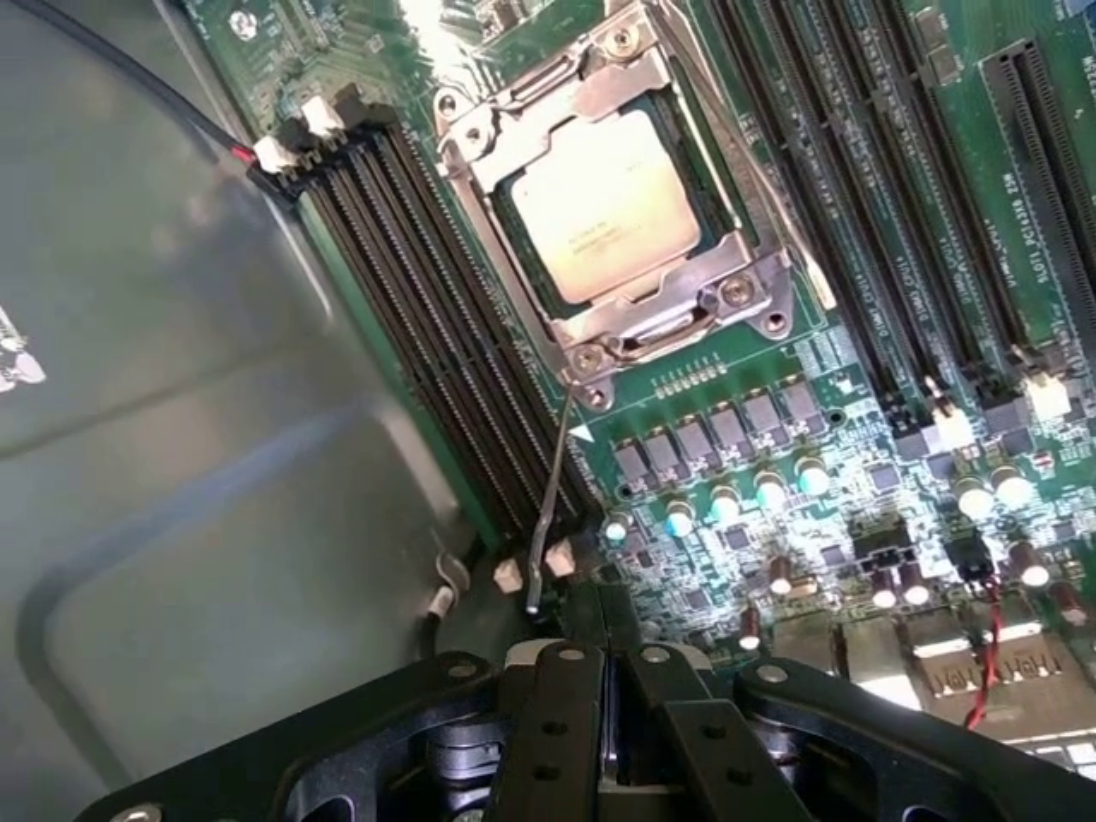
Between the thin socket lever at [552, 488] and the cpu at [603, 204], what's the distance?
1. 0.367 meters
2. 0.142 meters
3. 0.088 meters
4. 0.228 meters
3.
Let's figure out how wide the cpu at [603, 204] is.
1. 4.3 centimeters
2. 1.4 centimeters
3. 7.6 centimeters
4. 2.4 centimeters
1.
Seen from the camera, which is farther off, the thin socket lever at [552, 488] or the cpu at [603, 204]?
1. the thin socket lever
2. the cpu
1.
